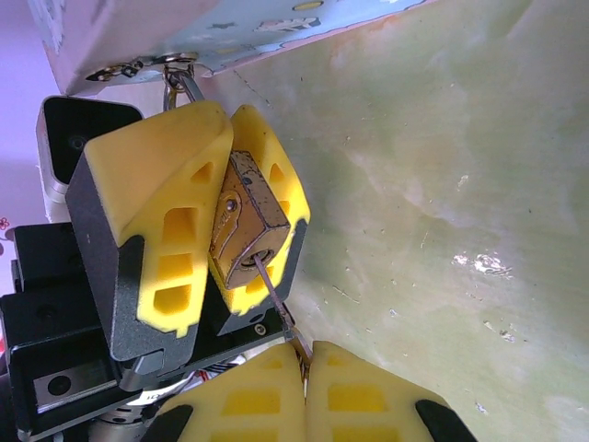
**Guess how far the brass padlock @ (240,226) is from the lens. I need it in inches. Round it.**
3 in

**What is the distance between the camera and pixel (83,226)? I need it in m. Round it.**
0.10 m

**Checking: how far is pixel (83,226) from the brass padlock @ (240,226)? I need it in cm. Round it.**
5 cm

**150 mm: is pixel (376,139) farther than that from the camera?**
no

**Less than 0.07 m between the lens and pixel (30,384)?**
no

